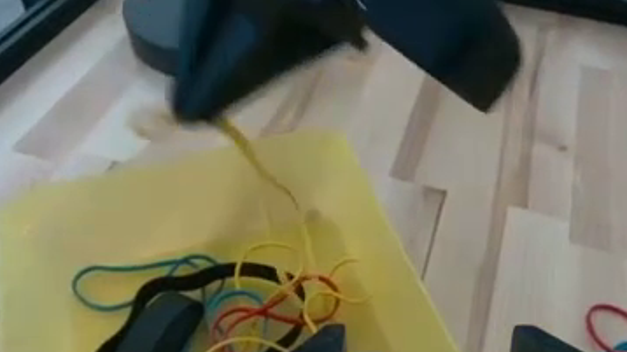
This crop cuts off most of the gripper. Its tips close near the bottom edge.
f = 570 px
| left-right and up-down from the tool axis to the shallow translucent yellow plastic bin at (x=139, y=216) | 6.0 inches to the left, then 1.5 inches down |
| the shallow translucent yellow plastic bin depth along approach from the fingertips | 8.7 inches |
